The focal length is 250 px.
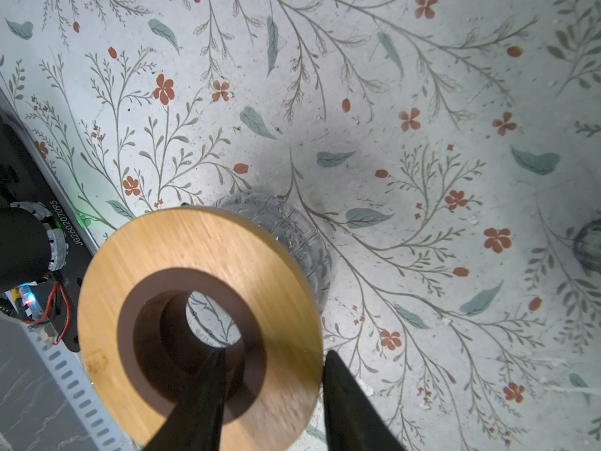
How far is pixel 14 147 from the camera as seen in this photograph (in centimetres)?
19.5

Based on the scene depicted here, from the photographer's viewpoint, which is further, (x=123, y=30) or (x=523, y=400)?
(x=523, y=400)

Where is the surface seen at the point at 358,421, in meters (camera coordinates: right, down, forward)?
(0.014, 0.046, 0.067)

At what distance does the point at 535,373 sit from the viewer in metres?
0.194

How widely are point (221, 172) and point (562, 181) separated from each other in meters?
0.222

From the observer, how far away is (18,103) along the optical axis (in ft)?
0.636

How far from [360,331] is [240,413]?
12.8cm

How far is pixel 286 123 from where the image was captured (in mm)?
180

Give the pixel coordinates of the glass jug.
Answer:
[289, 234]

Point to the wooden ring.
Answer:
[200,250]

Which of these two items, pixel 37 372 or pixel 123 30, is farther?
pixel 37 372

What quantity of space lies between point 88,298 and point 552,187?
255mm

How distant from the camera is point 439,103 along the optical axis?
0.559 ft

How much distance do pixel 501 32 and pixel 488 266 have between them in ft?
0.444

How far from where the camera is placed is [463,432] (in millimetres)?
206

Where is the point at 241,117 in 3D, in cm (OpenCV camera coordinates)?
(-4.4, -7.4, 18.1)

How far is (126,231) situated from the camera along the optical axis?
83 mm

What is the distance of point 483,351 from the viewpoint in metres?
0.195
